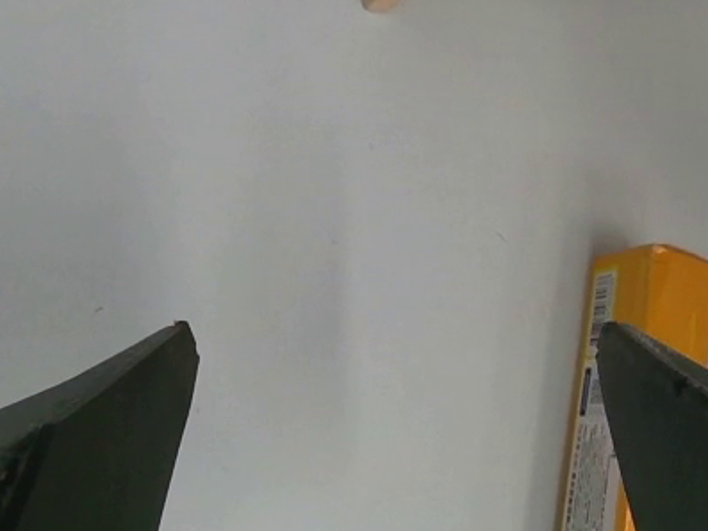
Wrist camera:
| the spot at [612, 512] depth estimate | 30.3 cm |
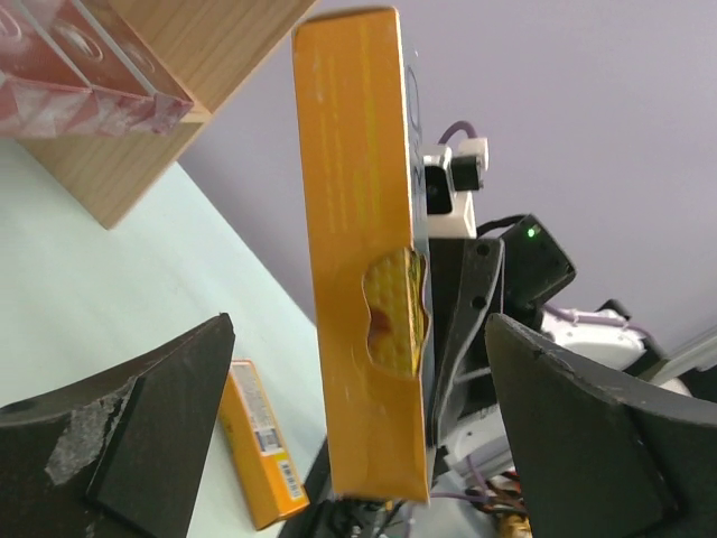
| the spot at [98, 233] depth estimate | 55.2 cm |
